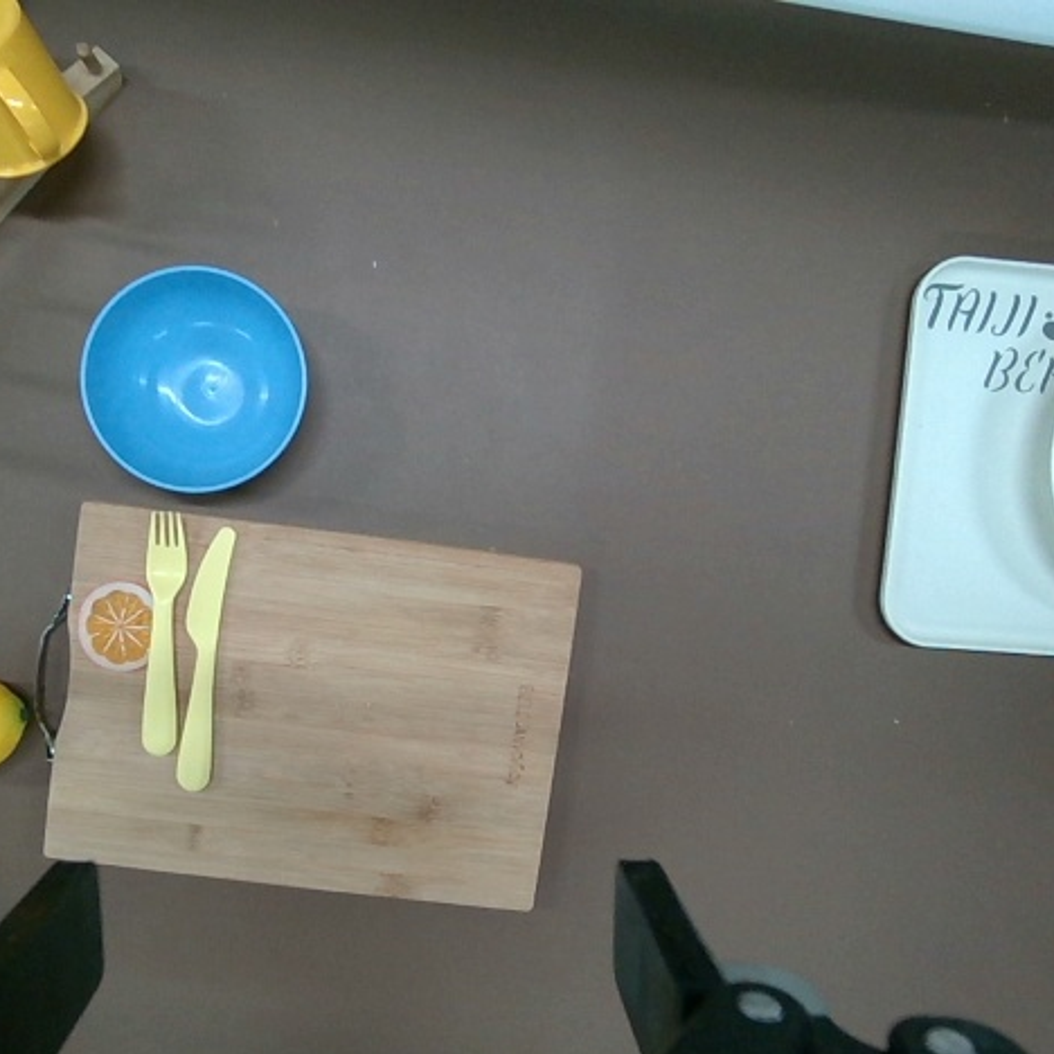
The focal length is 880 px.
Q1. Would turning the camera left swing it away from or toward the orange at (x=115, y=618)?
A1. Toward

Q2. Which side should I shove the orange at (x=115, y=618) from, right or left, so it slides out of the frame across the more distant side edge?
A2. Left

